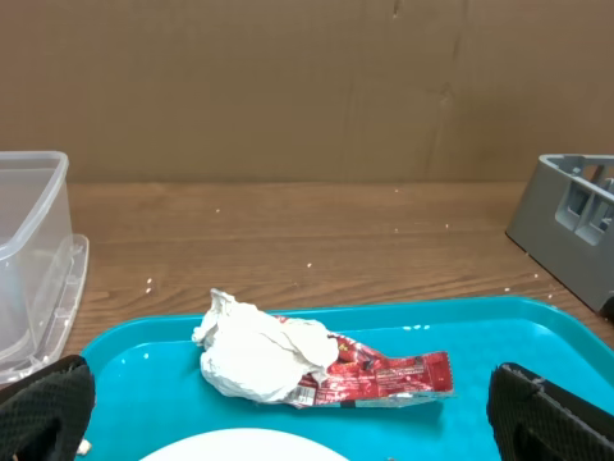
Would it be wrong to say the gripper is to the left of the red-and-white wrapper in the wrist camera image? Answer in JSON.
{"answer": "no"}

If a vertical line through the gripper splits the frame and I delete the piece holding the red-and-white wrapper, is it the left or right piece that gets deleted? Answer in JSON.
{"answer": "right"}

If only the left half of the picture were blacked out, would the grey dish rack at x=605, y=224 be mostly blacked out too? Answer in JSON.
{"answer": "no"}

